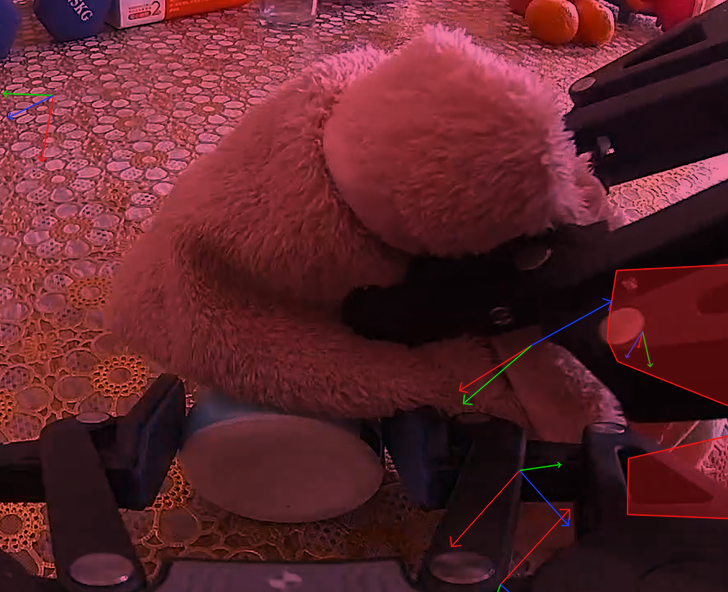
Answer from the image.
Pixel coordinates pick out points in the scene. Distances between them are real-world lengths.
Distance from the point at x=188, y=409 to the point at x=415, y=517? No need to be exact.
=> Around 83 millimetres.
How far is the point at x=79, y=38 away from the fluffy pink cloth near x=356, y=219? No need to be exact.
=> It comes to 426 millimetres.
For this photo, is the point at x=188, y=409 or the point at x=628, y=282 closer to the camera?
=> Looks like the point at x=628, y=282.
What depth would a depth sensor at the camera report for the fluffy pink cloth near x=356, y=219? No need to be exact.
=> About 102 millimetres.
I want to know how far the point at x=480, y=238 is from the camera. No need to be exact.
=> Approximately 99 millimetres.
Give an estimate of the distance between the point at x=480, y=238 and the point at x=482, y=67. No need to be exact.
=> Looks like 27 millimetres.
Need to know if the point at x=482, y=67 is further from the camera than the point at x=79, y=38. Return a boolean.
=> False
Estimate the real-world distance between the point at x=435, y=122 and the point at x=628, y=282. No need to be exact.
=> Somewhere around 40 millimetres.
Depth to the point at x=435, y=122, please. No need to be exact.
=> Roughly 90 millimetres.
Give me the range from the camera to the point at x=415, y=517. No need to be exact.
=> It's 177 millimetres away.
